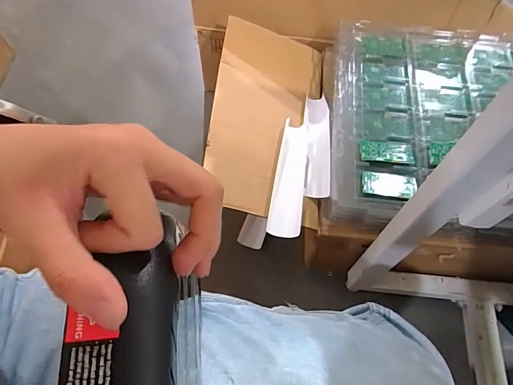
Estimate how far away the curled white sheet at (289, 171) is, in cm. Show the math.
Endpoints: (295, 127), (282, 237)
True size: about 21.3 cm
Apparent size = sqrt((295 - 282)^2 + (237 - 127)^2) = 111 px
Focal length: about 370 px
Depth = focal length * true size / apparent size = 370 * 21.3 / 111 = 71.0 cm
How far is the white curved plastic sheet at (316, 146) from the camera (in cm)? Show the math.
Endpoints: (317, 99), (316, 198)
True size: about 20.5 cm
Apparent size = sqrt((317 - 316)^2 + (198 - 99)^2) = 99 px
Depth = focal length * true size / apparent size = 370 * 20.5 / 99 = 76.6 cm
